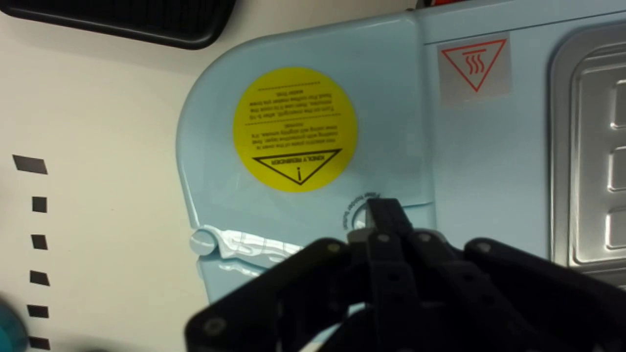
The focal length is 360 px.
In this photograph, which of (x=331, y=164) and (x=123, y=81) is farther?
(x=123, y=81)

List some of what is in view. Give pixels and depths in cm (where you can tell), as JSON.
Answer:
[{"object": "round button", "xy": [360, 218]}, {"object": "yellow round sticker", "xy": [296, 129], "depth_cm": 18.4}]

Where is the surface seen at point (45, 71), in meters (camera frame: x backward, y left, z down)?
(-0.391, 0.293, -0.115)

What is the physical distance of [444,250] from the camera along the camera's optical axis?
0.121m

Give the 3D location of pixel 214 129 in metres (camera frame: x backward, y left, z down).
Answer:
(-0.187, 0.052, -0.025)

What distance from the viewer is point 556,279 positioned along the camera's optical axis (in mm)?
103

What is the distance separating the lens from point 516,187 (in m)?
0.191

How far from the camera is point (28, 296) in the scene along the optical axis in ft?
1.530

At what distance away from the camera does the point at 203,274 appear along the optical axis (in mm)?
211

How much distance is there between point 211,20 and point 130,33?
82 mm

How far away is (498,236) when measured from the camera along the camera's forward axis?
19.8cm

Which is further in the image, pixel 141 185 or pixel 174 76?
pixel 141 185

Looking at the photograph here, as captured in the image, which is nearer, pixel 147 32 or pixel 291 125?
pixel 291 125

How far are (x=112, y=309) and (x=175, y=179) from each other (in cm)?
20.2

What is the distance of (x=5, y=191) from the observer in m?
0.430

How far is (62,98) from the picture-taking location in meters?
0.398

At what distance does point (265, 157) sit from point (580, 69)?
0.162 meters

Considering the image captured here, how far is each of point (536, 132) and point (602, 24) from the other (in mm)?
57
